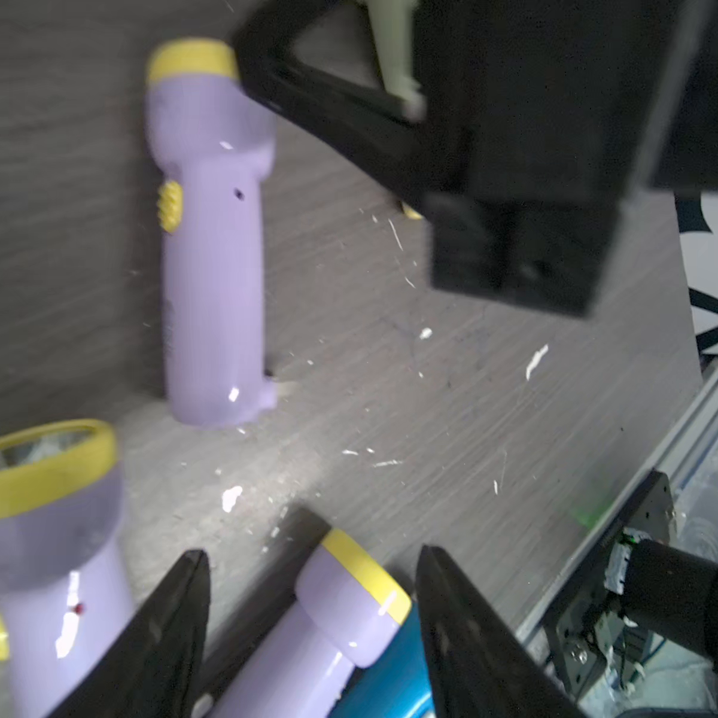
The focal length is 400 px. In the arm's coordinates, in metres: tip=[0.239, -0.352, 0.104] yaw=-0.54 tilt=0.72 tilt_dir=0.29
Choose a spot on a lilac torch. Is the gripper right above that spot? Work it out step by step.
Lilac torch: pixel (27, 497)
Spot straight below the gripper: (203, 481)
Offset right in the picture ≈ -0.058 m
Offset up in the picture ≈ 0.013 m, ignoring height (the point only appears below the landing spot because of the viewpoint)
Picture right, in the arm's axes = (cos(yaw), sin(yaw)) = (cos(-0.54), sin(-0.54)) = (0.858, -0.514)
Picture up, in the arm's axes = (-sin(yaw), cos(yaw)) = (0.514, 0.858)
Move = offset right · picture right + offset up · picture up = -0.058 · (0.858, -0.514) + 0.013 · (0.514, 0.858) = (-0.043, 0.041) m
Goal = tip + move = (0.239, -0.352) + (-0.043, 0.041) = (0.196, -0.311) m
Length of the move = √((-0.043)² + 0.041²) = 0.059 m
Lined up (within 0.02 m)? 0.059 ≥ 0.02, so no
